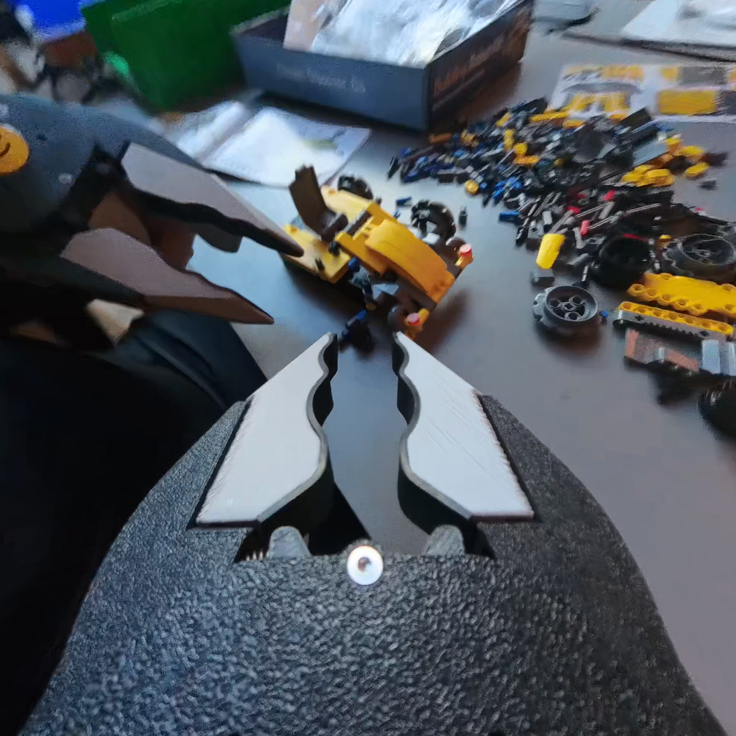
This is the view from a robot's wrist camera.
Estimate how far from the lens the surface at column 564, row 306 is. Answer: Roughly 199 mm
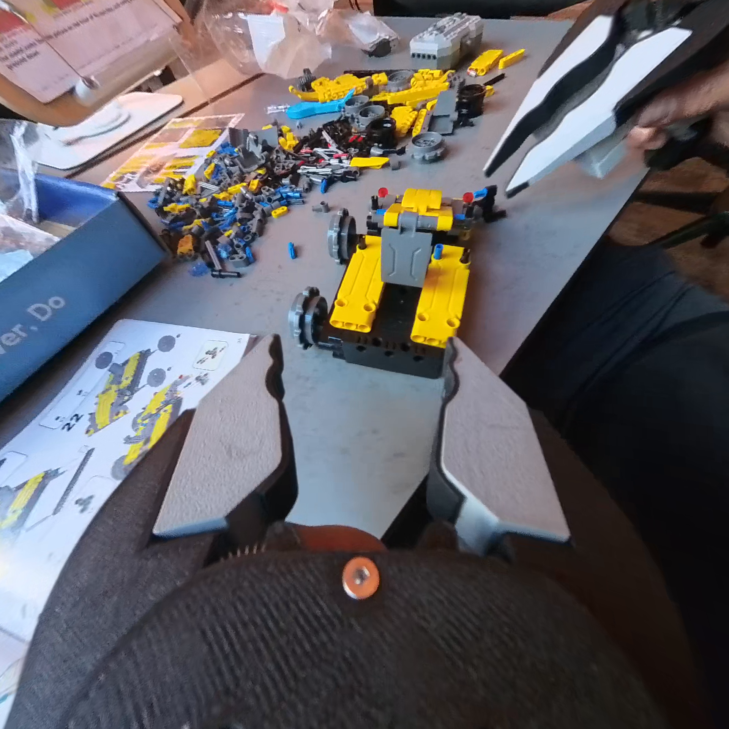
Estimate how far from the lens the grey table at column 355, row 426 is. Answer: Roughly 177 mm
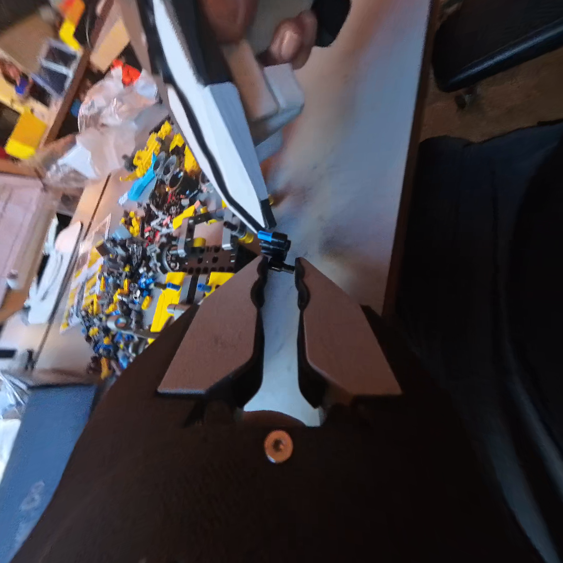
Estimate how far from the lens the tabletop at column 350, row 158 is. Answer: Roughly 166 mm
